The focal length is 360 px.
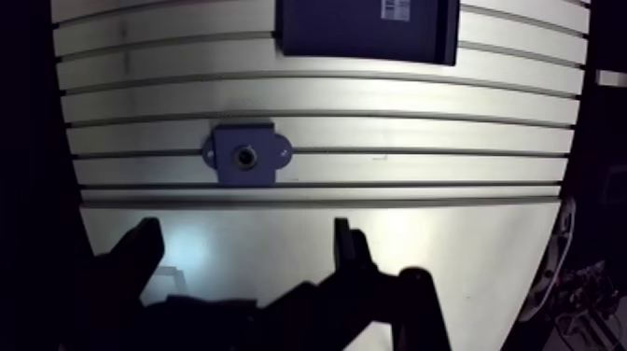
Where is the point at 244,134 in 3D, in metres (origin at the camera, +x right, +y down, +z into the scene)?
(-0.080, -0.062, 0.433)

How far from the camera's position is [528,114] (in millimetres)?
449

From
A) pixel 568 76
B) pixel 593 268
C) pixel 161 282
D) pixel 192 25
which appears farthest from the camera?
pixel 593 268

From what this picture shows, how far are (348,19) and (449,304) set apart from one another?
0.497 metres

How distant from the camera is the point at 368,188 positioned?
495mm

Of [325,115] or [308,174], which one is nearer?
[325,115]

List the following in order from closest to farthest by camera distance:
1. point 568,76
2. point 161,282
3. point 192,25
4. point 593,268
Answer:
point 192,25 < point 568,76 < point 161,282 < point 593,268

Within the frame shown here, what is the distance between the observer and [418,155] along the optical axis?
474 mm

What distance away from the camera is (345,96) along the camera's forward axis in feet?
1.438

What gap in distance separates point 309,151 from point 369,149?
80mm

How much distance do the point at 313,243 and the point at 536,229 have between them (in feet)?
1.255

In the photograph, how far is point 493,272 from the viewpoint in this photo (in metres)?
0.556

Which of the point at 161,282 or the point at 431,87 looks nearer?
the point at 431,87

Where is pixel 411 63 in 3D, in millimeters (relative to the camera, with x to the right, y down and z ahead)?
(125, -151, 411)

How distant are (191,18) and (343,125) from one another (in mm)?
238

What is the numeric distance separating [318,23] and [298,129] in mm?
137

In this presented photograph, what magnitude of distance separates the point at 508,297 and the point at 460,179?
291 millimetres

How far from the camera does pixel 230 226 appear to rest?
0.503 meters

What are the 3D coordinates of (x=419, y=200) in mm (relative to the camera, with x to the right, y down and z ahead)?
(159, 22, 504)

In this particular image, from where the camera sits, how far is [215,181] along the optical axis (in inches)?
18.94

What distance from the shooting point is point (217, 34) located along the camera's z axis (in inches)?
15.81

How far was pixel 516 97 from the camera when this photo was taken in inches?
17.27

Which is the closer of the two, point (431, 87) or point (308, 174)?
point (431, 87)
